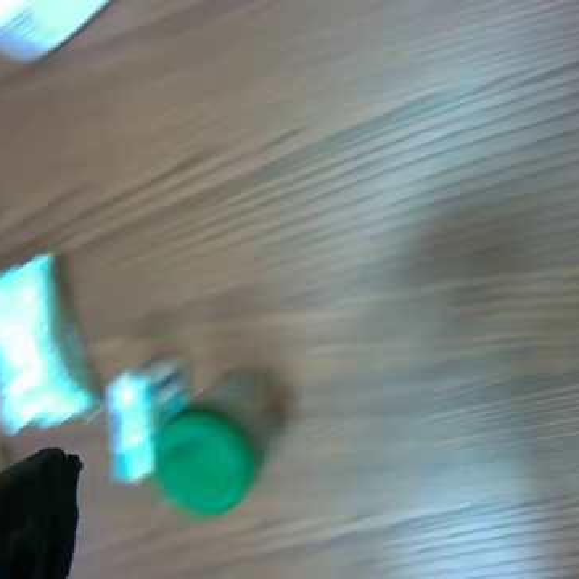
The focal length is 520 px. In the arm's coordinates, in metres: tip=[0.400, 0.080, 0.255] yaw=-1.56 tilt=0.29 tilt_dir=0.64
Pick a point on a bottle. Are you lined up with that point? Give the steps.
Bottle: at (20, 29)
Where the gripper would land: (423, 264)
Error right in the image ≈ -0.271 m
Error up in the image ≈ 0.154 m
Image right, in the arm's axes = (cos(yaw), sin(yaw)) = (cos(-1.56), sin(-1.56)) = (0.011, -1.000)
Image up, in the arm's axes = (-sin(yaw), cos(yaw)) = (1.000, 0.011)
Move = error right × image right + error up × image up = -0.271 × (0.011, -1.000) + 0.154 × (1.000, 0.011) = (0.151, 0.273) m
Goal = tip + move = (0.400, 0.080) + (0.151, 0.273) = (0.551, 0.353) m
Length of the move = √(0.151² + 0.273²) = 0.312 m
Lined up (within 0.02 m)? 0.312 ≥ 0.02, so no
